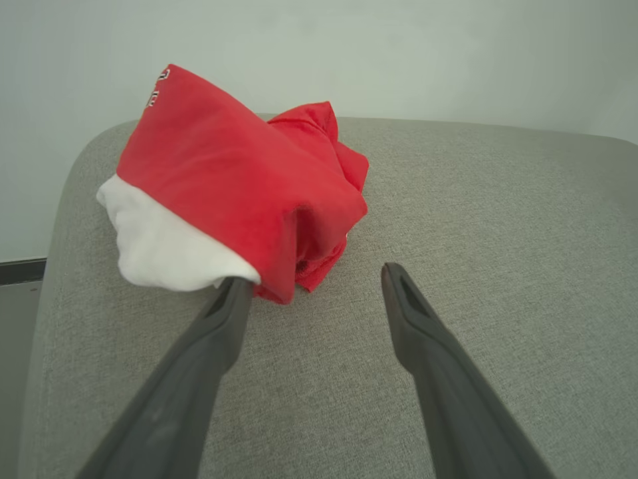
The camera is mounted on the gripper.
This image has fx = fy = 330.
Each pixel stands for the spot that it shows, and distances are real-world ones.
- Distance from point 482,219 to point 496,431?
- approx. 24.8 cm
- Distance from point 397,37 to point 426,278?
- approx. 33.9 cm
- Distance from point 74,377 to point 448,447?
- approx. 17.7 cm
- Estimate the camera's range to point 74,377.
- approx. 15.7 cm
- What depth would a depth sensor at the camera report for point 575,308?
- approx. 22.7 cm
